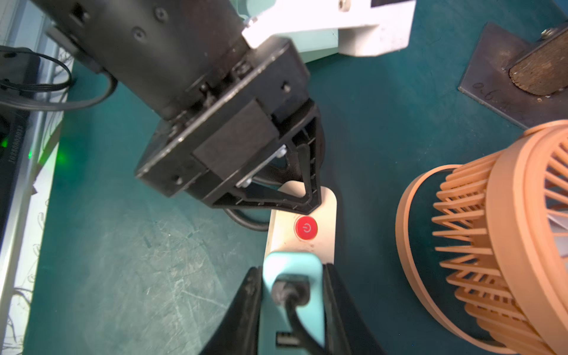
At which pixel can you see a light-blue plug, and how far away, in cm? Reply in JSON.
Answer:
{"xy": [312, 307], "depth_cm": 7.2}

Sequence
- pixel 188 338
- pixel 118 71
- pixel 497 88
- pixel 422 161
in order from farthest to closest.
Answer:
pixel 497 88, pixel 422 161, pixel 188 338, pixel 118 71

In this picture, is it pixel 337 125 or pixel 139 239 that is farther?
pixel 337 125

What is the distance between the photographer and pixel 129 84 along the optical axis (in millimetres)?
82

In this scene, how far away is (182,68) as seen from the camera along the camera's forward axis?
79 mm

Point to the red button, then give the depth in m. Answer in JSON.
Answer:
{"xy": [306, 228], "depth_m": 0.144}

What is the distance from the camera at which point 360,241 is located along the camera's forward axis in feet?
0.576

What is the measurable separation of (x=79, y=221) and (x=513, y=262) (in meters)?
0.299

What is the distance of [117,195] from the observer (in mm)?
173

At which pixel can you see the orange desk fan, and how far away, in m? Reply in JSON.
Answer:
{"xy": [492, 245], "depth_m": 0.117}

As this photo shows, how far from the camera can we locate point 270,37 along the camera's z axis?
0.257 ft

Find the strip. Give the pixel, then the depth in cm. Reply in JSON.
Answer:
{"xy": [325, 234], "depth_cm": 14.4}

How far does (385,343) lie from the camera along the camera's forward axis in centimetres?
15.4

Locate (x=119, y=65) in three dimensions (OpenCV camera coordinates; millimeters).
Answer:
(-62, -36, 75)

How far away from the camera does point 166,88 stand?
0.082m

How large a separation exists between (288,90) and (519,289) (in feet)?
0.513

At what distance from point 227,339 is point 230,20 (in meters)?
0.100

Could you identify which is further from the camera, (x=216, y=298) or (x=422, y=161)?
(x=422, y=161)

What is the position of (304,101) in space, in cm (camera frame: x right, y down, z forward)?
(1.0, -2.9, 9.3)

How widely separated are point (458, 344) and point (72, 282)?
30.4 cm

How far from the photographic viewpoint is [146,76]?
0.079m
